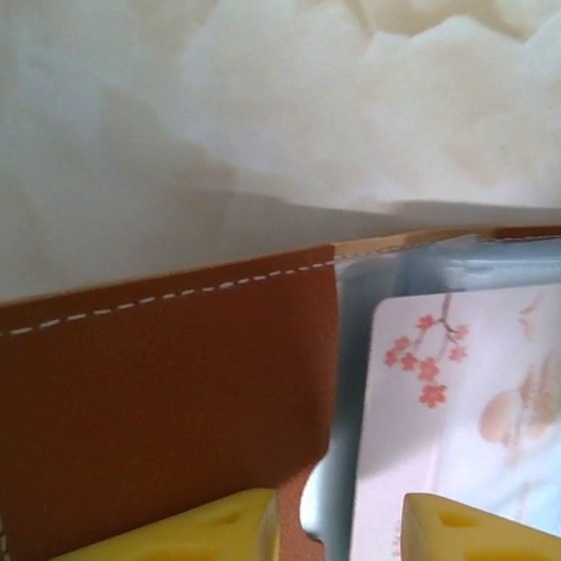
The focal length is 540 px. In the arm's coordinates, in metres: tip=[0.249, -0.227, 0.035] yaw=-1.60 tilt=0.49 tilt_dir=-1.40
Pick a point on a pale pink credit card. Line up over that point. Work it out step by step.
Pale pink credit card: at (481, 373)
Going straight down, the gripper lands at: (319, 487)
Error right in the image ≈ 0.033 m
Error up in the image ≈ 0.018 m
Image right, in the arm's axes = (cos(yaw), sin(yaw)) = (cos(-1.60), sin(-1.60)) = (-0.029, -1.000)
Image up, in the arm's axes = (-sin(yaw), cos(yaw)) = (1.000, -0.029)
Move = error right · image right + error up · image up = 0.033 · (-0.029, -1.000) + 0.018 · (1.000, -0.029) = (0.017, -0.034) m
Target = tip + move = (0.249, -0.227) + (0.017, -0.034) = (0.266, -0.261) m
Length of the move = √(0.017² + (-0.034)²) = 0.038 m
Lined up to begin with (within 0.02 m)? 0.038 ≥ 0.02, so no
